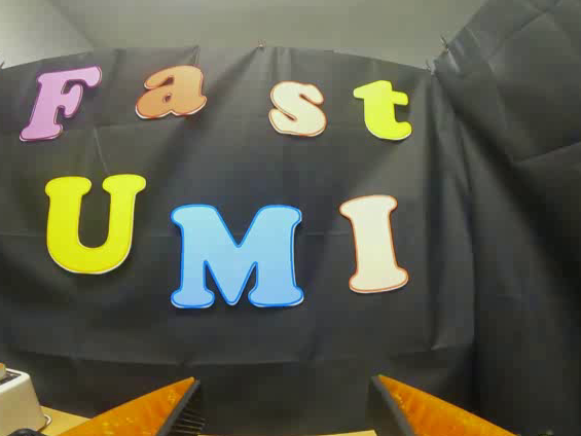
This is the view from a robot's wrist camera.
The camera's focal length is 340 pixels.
**How far does the point at (499,33) sit from the point at (403,219)? Measure in cm. Number only.**
72.5

**Depth of the point at (131,330) from the viewer? Measure in cm. Number only.**
72.3

**camera to the point at (340,117) distance pls
Measure in cm. Number only.**
99.2

**i need the depth for the point at (483,245)
Measure in cm. Number only.**
79.0

